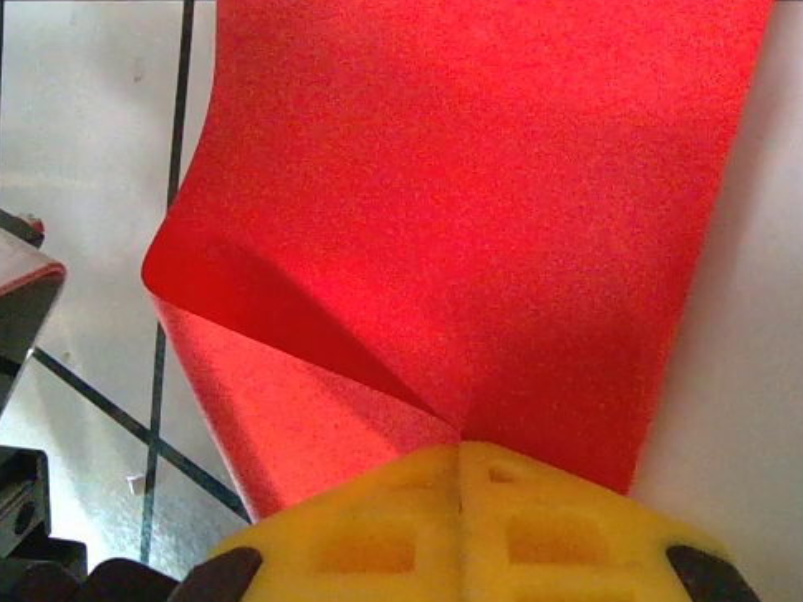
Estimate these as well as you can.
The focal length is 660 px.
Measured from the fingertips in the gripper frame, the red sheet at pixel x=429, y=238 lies four millimetres to the left, thirty-one millimetres up and fifteen millimetres forward.
